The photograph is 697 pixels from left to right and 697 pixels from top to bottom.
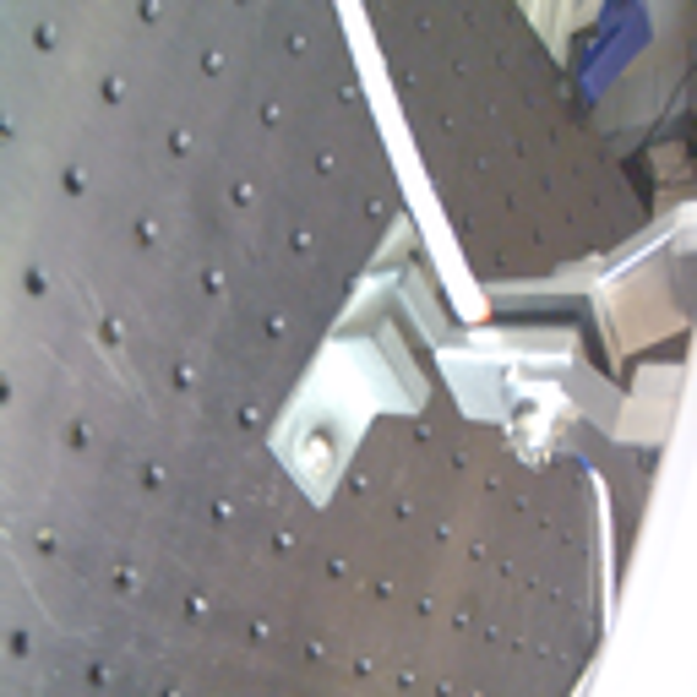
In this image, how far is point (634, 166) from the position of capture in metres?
1.022

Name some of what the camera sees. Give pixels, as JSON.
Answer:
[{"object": "cable", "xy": [411, 171]}]

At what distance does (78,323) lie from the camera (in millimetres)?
152

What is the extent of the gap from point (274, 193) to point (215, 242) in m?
0.026

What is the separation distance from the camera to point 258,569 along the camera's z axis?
7.30 inches

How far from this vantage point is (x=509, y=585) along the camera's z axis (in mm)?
265

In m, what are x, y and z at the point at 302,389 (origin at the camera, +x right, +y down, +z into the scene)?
(-0.014, 0.011, 0.194)

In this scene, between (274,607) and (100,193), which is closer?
(100,193)

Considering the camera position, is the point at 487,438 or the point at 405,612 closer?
the point at 405,612

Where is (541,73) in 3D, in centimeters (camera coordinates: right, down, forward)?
(11.0, -11.5, 29.3)

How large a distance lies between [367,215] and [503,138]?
0.095 m

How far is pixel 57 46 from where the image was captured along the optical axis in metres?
0.148

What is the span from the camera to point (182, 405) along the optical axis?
171mm

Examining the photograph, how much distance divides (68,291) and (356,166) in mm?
112

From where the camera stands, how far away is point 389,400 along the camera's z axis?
0.200 metres

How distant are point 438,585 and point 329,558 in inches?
2.34

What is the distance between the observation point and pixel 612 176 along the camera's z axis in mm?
339

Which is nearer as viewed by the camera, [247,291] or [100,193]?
[100,193]
